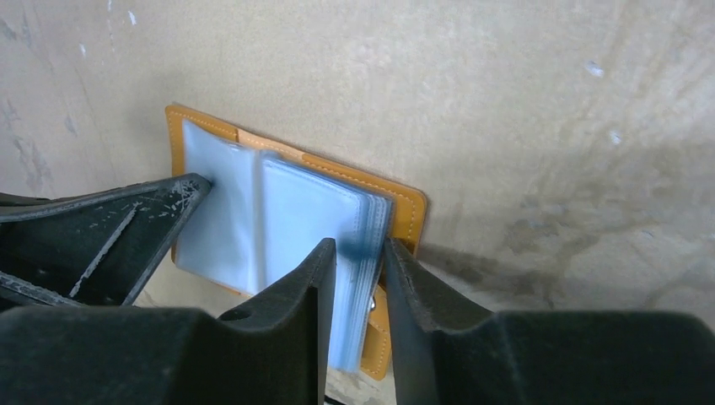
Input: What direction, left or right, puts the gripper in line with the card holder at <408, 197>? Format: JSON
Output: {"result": "right"}
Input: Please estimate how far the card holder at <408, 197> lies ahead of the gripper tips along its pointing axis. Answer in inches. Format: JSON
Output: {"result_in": 0.4}
